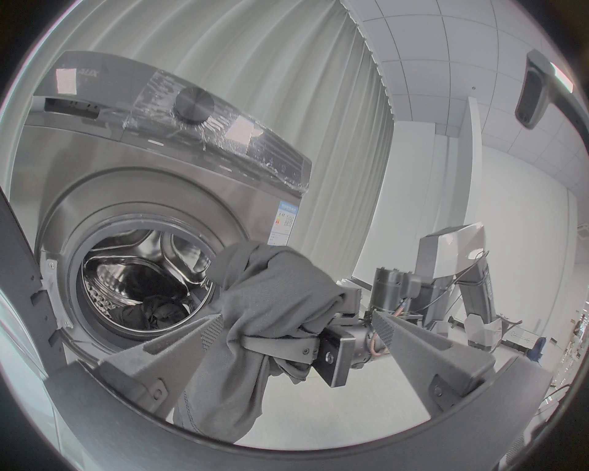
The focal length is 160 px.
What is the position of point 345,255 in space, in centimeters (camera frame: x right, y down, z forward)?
(64.6, 25.3, 196.5)

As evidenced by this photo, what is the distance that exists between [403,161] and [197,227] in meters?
2.897

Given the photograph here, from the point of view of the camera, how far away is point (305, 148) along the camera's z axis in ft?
3.076

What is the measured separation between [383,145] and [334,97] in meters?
1.447

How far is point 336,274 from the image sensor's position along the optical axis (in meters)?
1.962

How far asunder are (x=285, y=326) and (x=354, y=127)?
5.283 ft

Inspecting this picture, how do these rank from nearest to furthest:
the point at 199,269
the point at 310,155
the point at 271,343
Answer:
the point at 271,343
the point at 199,269
the point at 310,155

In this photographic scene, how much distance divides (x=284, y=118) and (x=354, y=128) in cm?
81.1

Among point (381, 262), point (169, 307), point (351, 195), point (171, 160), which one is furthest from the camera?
point (381, 262)

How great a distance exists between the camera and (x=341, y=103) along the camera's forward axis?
0.988 meters

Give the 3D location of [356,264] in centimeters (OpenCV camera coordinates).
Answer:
(100.4, 46.7, 246.7)

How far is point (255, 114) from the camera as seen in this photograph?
0.631 m

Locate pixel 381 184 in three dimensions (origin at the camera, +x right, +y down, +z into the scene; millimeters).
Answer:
(1398, -817, 2293)

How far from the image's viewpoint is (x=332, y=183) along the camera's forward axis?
1.230 metres

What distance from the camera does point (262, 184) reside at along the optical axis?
0.298 metres

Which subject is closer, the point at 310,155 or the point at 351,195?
the point at 310,155

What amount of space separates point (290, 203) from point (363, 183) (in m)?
1.635

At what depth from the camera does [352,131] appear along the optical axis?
121.3 cm

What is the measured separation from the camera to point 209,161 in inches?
8.46

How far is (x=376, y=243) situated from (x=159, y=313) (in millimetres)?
2569

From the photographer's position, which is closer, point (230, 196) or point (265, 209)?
point (230, 196)

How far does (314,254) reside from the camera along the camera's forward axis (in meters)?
1.388

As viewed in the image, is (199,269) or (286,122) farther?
(286,122)
